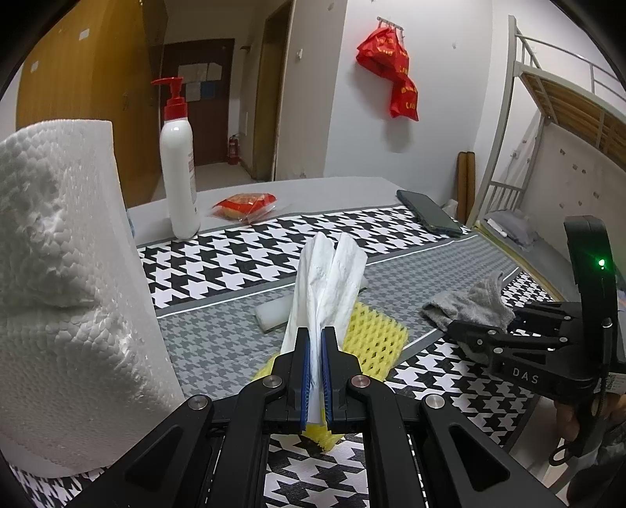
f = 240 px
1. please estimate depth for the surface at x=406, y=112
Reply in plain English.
I'd say 114.2 cm.
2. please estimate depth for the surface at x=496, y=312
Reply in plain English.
I'd say 16.6 cm.
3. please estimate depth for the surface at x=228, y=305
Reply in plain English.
I'd say 19.7 cm.
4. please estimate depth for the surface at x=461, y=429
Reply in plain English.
I'd say 5.0 cm.
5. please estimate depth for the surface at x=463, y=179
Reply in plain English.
I'd say 180.0 cm.
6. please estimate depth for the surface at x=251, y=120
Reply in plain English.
I'd say 235.5 cm.
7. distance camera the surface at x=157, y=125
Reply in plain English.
227.9 cm or so.
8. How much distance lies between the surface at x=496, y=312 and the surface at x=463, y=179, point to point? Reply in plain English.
About 222.5 cm apart.
